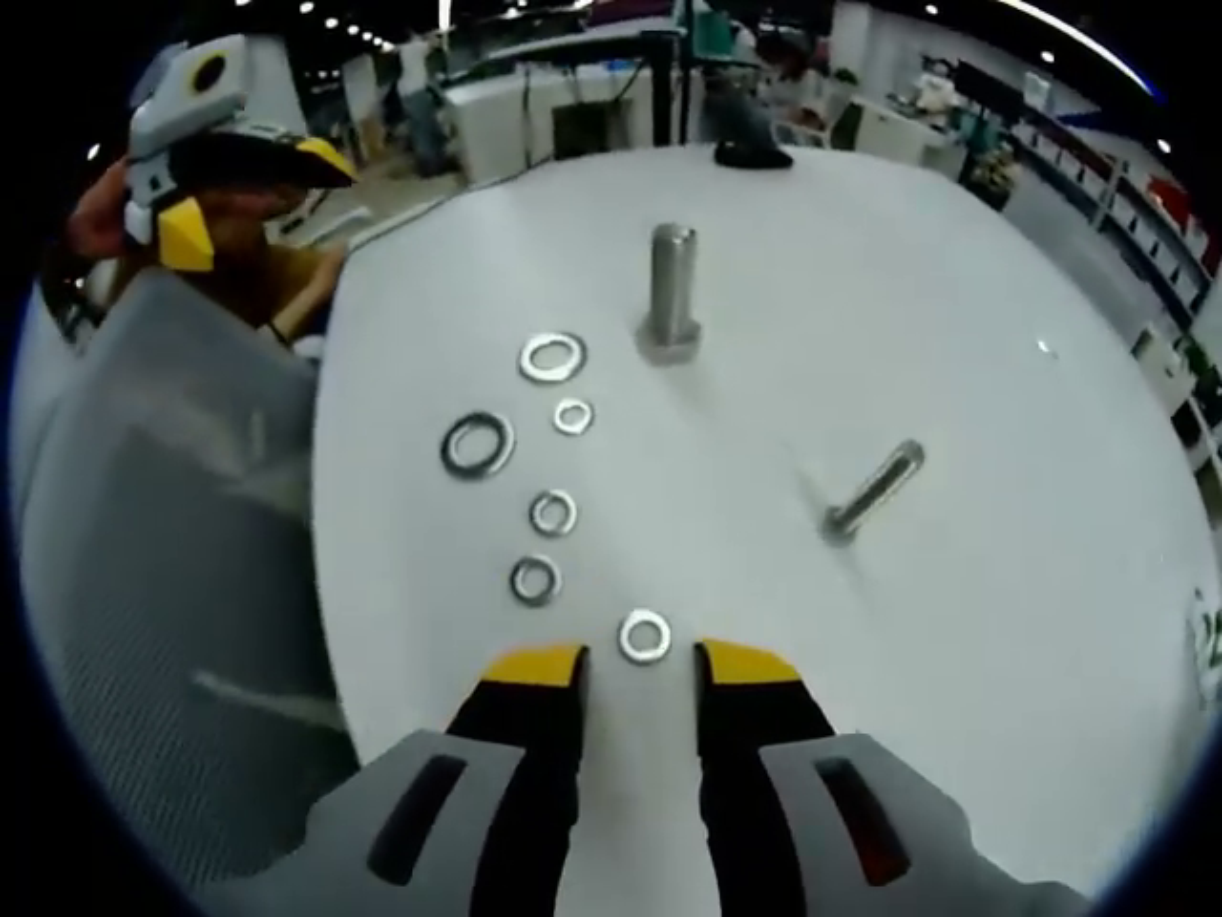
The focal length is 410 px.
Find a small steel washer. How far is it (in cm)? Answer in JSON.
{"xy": [648, 637], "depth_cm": 13.2}
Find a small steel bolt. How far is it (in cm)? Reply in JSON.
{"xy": [877, 490], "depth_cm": 11.5}
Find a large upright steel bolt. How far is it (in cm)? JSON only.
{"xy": [669, 287], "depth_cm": 16.2}
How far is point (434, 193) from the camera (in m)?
2.362
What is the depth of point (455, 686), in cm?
12.3
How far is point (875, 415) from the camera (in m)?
0.177
